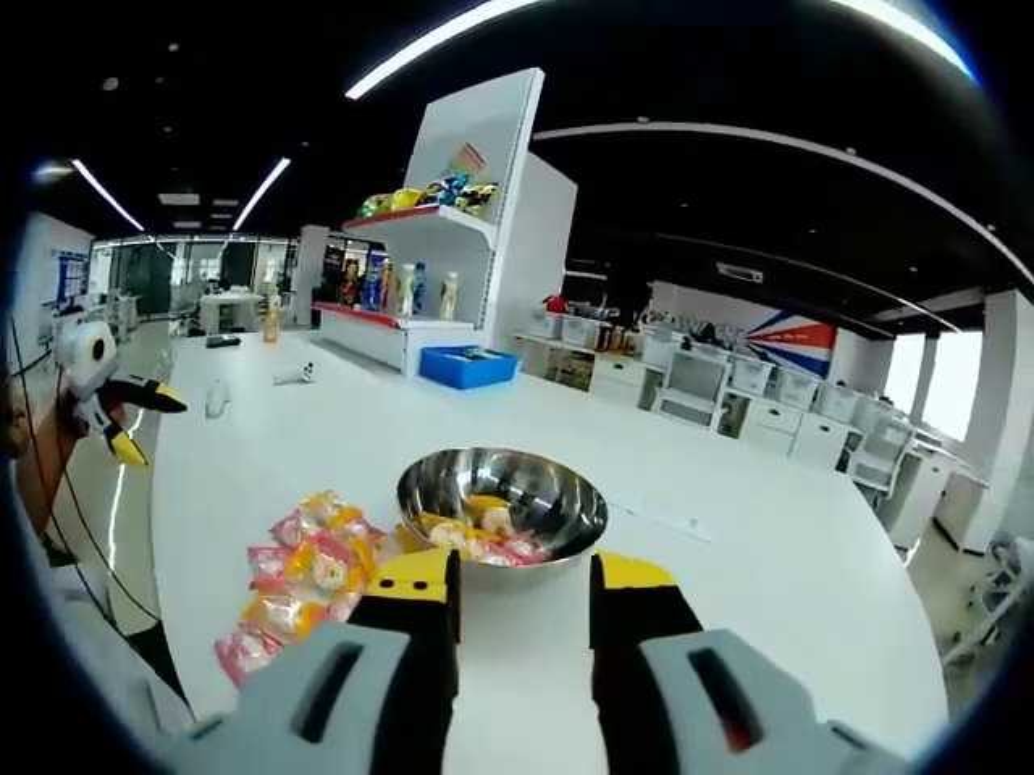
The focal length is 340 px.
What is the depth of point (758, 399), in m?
1.89
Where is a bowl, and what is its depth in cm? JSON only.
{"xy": [504, 504], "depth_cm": 36.7}
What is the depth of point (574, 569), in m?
0.34
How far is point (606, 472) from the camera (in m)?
0.60
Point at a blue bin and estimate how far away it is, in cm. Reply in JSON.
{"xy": [466, 367], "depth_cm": 94.5}
